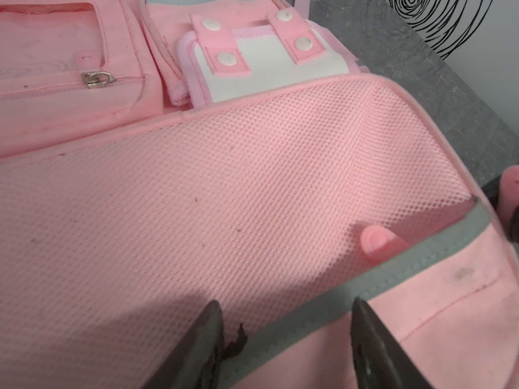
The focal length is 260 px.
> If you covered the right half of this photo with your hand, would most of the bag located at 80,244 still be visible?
Yes
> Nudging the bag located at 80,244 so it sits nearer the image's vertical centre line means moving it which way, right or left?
Right
